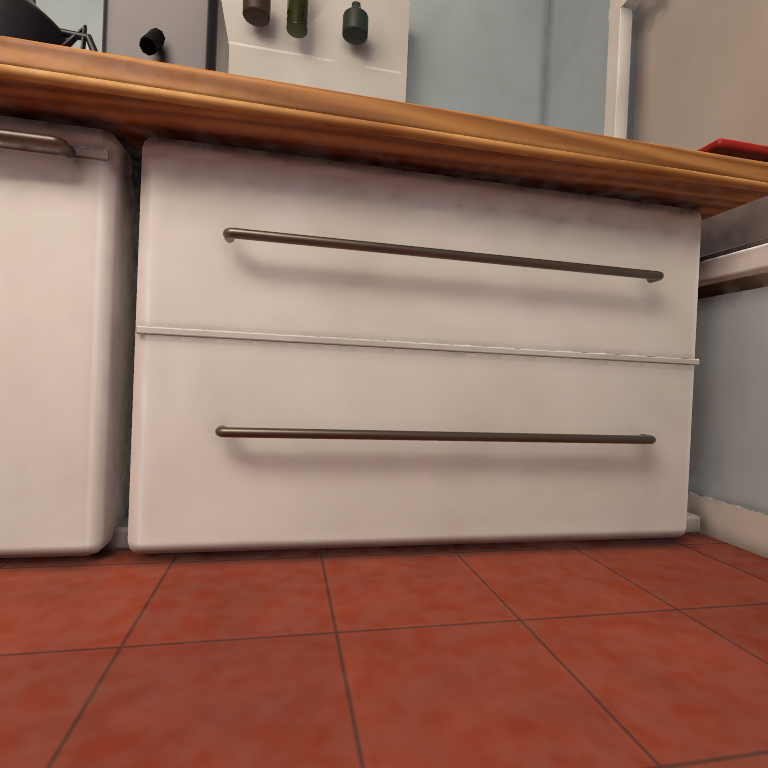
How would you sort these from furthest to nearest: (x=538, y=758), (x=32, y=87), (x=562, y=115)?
(x=562, y=115) → (x=32, y=87) → (x=538, y=758)

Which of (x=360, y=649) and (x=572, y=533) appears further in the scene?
(x=572, y=533)

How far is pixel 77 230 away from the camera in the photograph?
90.3 centimetres

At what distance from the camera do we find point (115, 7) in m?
0.94

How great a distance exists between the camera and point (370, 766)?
47.1cm

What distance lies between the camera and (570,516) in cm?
112.8

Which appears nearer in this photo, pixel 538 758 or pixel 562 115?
pixel 538 758

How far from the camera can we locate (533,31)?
2215 mm

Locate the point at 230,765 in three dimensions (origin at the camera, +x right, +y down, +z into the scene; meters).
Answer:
(-0.150, 0.374, 0.465)

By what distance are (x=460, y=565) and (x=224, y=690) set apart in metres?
0.55

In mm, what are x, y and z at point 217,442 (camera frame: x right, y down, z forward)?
(-338, 119, 962)

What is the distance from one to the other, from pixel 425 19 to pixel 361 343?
74.87 inches

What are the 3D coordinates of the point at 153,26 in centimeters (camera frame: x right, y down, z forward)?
(-46.6, -72.3, 96.0)

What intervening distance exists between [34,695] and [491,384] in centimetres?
91.3

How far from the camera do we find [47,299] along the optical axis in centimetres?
89.5

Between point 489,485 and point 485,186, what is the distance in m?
0.68

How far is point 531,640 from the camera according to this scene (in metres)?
0.72

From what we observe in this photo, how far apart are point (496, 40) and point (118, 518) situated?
2.45m

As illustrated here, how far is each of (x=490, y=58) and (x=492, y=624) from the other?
7.782 ft

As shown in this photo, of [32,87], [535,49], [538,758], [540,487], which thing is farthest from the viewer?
[535,49]

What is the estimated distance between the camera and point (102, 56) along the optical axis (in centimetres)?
79.9

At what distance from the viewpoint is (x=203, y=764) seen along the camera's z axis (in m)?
0.47

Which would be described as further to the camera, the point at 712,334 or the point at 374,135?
the point at 712,334
